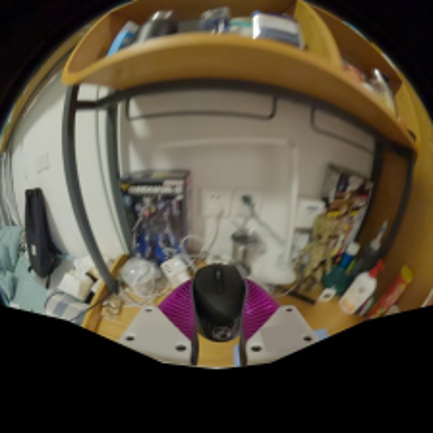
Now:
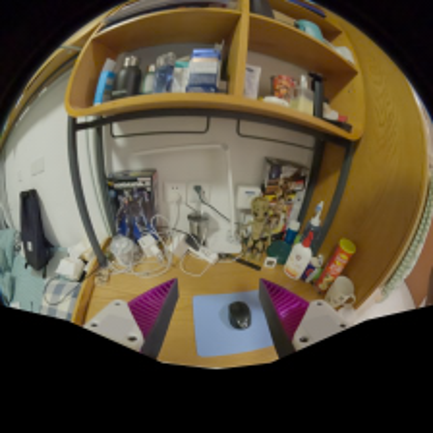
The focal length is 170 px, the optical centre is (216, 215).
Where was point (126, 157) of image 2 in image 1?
[149, 152]
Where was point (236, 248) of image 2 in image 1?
[289, 277]
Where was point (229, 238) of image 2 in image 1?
[280, 265]
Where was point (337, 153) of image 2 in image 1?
[398, 165]
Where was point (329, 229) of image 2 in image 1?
[388, 253]
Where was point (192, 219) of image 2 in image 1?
[237, 240]
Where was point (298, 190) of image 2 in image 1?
[361, 206]
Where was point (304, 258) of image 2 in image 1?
[367, 290]
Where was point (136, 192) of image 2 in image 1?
[161, 200]
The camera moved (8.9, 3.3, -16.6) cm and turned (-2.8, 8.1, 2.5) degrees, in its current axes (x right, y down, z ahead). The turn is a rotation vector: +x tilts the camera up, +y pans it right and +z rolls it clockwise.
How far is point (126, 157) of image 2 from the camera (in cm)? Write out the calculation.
In image 1: (149, 152)
Lens distortion: too large to triangulate
Estimated depth ≈ 56.0 cm
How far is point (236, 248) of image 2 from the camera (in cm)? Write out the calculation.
In image 1: (289, 277)
Lens distortion: too large to triangulate
Estimated depth ≈ 69.6 cm
